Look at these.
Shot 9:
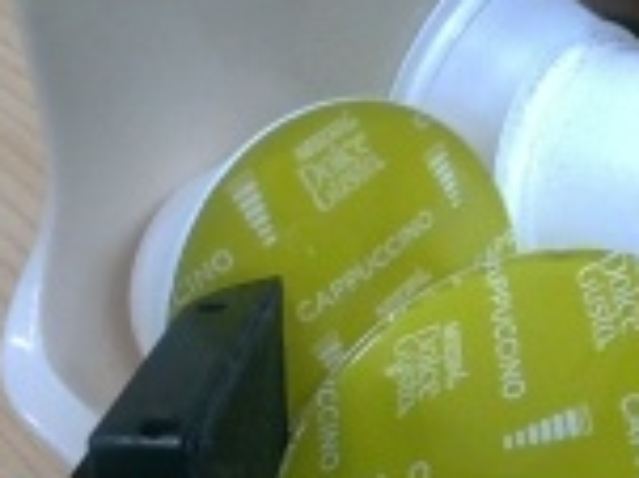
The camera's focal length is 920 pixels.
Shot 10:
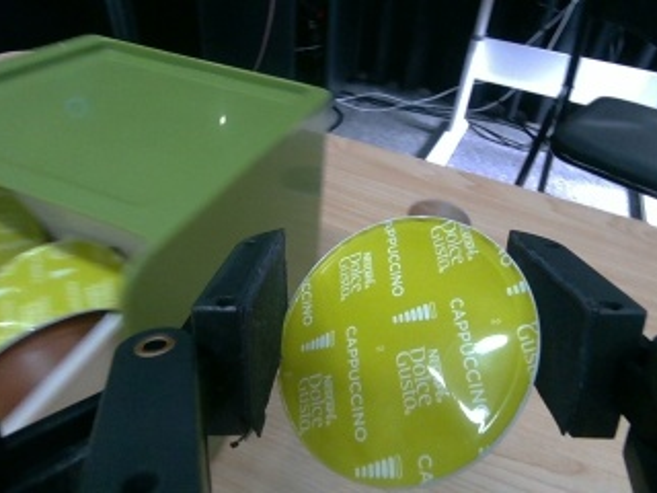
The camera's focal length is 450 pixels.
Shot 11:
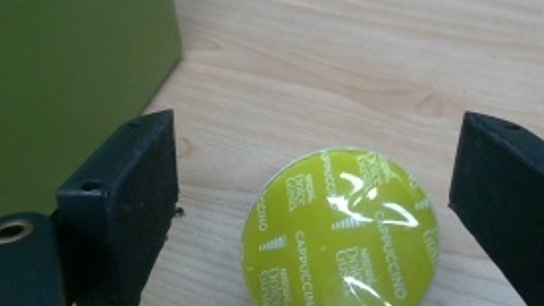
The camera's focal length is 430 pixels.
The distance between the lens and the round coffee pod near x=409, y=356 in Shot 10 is 2.9 inches.
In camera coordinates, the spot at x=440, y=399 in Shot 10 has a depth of 2.8 inches.
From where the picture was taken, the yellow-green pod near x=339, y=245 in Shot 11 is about 4.5 inches away.
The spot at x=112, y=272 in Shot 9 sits 4.6 inches from the camera.
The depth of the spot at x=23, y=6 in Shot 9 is 3.7 inches.
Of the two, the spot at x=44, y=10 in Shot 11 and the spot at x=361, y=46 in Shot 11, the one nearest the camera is the spot at x=44, y=10 in Shot 11.
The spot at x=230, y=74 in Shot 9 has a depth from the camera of 4.8 inches.
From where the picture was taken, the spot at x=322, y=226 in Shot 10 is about 13.3 inches away.
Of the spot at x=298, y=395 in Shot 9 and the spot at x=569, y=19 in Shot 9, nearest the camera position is the spot at x=298, y=395 in Shot 9.
